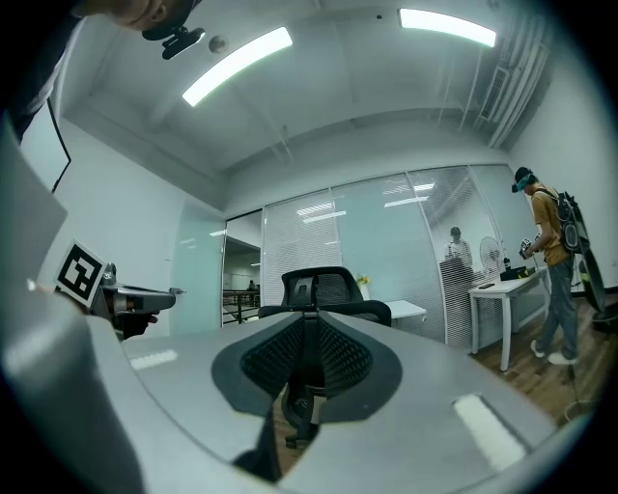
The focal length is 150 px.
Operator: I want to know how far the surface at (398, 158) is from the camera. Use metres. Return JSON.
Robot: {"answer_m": 1.69}
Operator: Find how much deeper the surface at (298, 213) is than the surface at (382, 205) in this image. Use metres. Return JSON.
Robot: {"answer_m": 0.37}
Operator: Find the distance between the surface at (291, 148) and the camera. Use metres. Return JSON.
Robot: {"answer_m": 2.40}
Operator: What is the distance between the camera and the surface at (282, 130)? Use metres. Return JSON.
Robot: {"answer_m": 1.95}
